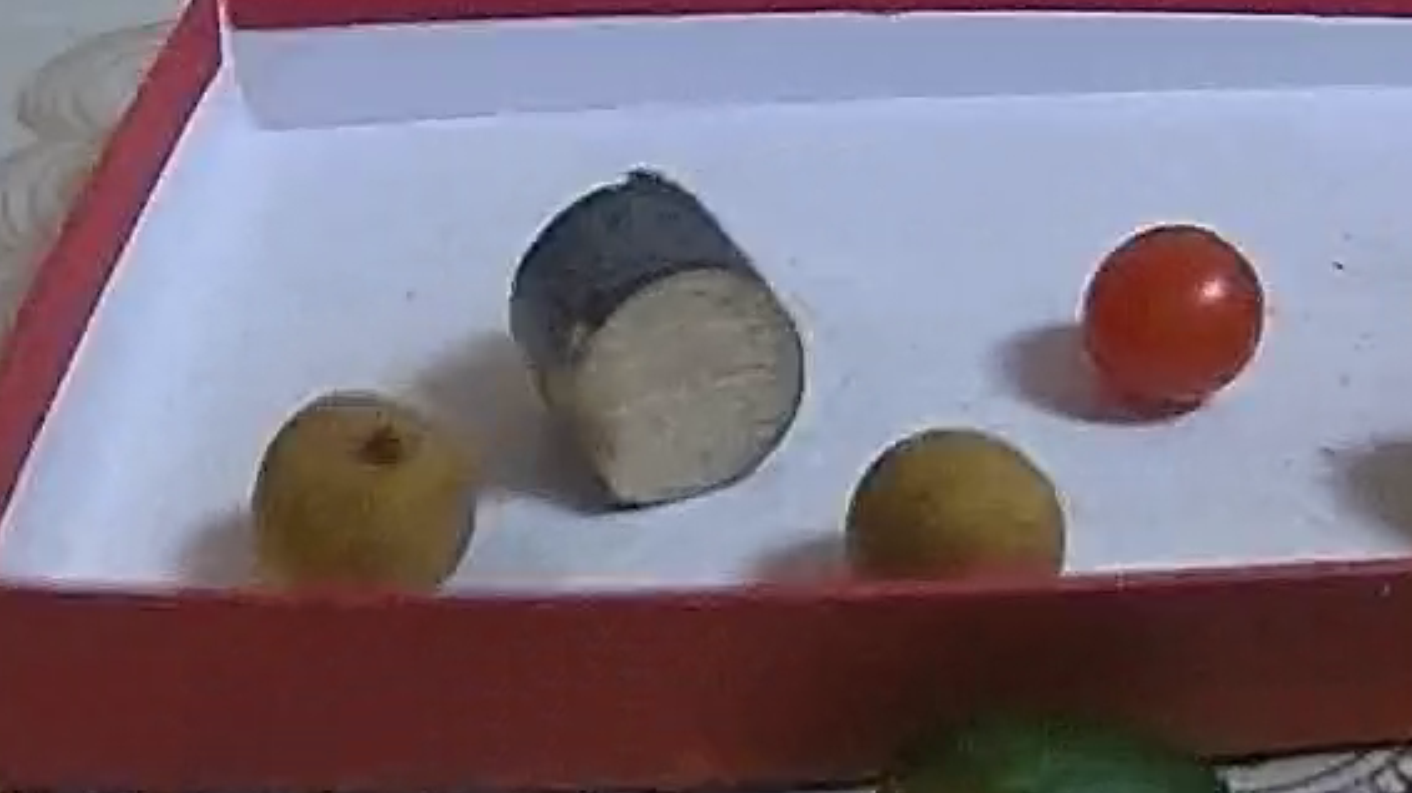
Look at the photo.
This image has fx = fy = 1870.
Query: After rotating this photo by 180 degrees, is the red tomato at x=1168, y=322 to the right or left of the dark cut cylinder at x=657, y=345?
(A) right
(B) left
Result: B
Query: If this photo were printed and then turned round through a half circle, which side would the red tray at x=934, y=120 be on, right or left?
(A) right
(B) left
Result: B
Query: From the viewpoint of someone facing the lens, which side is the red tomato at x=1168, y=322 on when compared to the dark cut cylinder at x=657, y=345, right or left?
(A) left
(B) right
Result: A
